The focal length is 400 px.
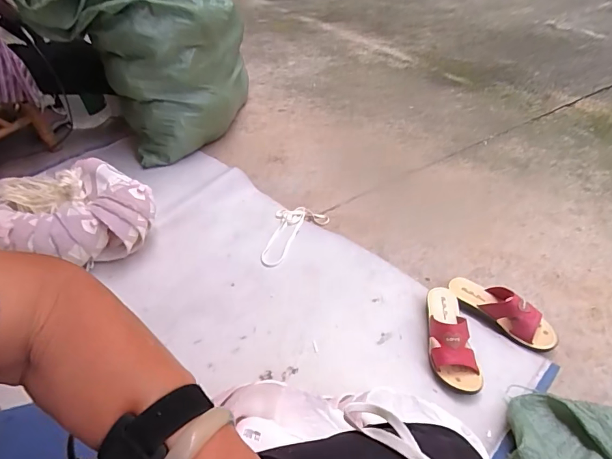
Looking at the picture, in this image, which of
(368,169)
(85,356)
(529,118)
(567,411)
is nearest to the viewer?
(85,356)

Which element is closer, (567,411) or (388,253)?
(567,411)

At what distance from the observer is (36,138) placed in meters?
1.43

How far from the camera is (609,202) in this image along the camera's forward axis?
1121 millimetres

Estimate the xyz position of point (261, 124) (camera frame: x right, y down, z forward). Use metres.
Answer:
(-0.165, -0.394, 1.504)

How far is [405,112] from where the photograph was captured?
159.1cm

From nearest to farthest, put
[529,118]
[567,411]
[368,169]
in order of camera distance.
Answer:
1. [567,411]
2. [368,169]
3. [529,118]

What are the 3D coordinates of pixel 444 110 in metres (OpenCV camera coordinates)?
(0.568, -0.487, 1.619)

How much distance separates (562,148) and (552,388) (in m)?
0.92

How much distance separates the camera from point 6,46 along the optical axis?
122.7cm

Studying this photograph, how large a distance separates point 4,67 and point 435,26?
2.19 metres

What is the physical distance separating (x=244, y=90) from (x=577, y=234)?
1.23m

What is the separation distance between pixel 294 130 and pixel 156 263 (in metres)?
0.68

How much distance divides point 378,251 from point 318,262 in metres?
0.16

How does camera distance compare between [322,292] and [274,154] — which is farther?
[274,154]

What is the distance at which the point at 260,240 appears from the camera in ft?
3.58

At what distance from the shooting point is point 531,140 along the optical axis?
4.540 ft

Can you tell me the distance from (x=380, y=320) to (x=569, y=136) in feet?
3.52

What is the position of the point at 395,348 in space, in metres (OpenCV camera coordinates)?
(0.185, 0.245, 0.829)

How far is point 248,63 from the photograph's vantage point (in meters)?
2.10

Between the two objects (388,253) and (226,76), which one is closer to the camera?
(388,253)

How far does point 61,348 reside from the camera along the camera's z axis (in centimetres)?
24.1

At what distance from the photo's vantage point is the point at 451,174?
129.3cm
